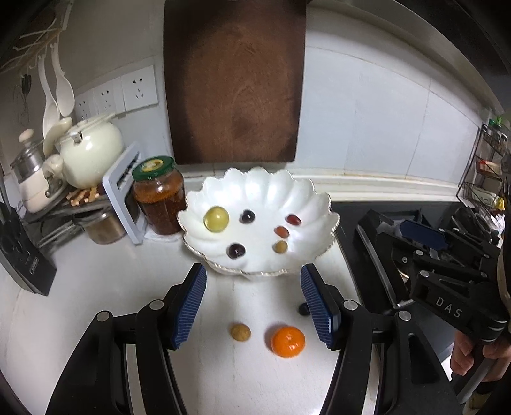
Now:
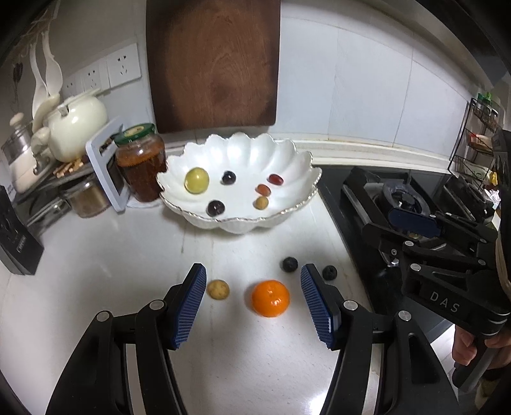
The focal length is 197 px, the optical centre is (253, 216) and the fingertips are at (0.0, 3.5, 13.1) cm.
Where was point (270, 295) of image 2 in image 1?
[289, 341]
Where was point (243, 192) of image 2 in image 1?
[262, 233]
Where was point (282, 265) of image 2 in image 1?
[299, 309]
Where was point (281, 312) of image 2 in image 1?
[297, 354]
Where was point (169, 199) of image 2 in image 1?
[190, 242]
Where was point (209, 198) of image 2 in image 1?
[229, 238]
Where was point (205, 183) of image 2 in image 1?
[225, 222]
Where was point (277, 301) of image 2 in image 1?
[294, 345]
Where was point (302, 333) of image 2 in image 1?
[314, 370]
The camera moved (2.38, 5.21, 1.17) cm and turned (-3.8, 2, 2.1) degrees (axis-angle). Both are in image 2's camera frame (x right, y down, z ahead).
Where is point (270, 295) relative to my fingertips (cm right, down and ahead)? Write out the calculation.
In image 1: (289, 341)
Lens distortion: too large to triangulate
Depth ≈ 20.5 cm
Right of the camera ≈ 1.9 cm
Down from the camera ≈ 8.8 cm
Offset = (right, down, depth) − fingertips = (1.9, 8.8, 20.5) − (0.0, 3.5, 13.1) = (1.9, 5.3, 7.4) cm
Between the fingers? no
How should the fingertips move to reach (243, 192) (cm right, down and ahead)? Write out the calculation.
In image 1: (262, 233)
Lens distortion: small
Corrected for the turn = (262, 233) rotated by (3.8, -2, -2.1) degrees = (255, 220)
Parallax in y = 220 − 192 = 28 px
Pixels from centre = 220 − 216 = 4 px
Depth = (focal length × move down − pixels from centre × move ahead) / parallax = (197 × 5.21 − 4 × 1.17) / 28 = (1026.37 − 4.68) / 28 = 1021.69 / 28 = 36.5 cm
Right of the camera = (x − centre x) × depth / focal length = (243 − 253) × 36.5 / 197 = -1.9 cm
Down from the camera = (y − centre y) × depth / focal length = (192 − 216) × 36.5 / 197 = -4.4 cm
Offset = (right, down, depth) − fingertips = (-1.9, -4.4, 36.5) − (0.0, 3.5, 13.1) = (-1.9, -7.9, 23.4) cm
Between the fingers? no
